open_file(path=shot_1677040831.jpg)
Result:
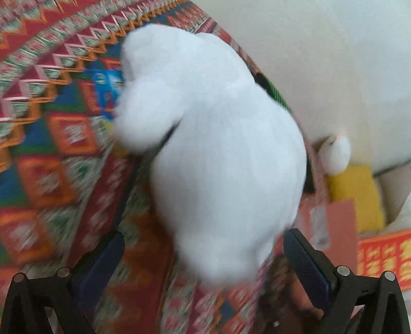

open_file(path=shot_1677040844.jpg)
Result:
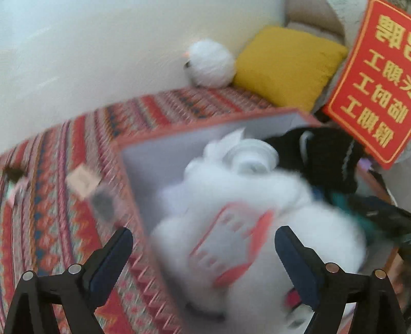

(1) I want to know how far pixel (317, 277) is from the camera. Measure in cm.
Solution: about 4.9 centimetres
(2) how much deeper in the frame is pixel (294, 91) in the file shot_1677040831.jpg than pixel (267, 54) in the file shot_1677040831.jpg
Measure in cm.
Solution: about 9.0 centimetres
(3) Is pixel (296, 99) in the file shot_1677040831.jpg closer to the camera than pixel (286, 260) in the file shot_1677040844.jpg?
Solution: no
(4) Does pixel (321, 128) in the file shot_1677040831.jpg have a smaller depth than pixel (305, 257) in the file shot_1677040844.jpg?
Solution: no
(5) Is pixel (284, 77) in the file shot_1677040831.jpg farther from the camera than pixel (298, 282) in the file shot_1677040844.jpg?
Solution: yes
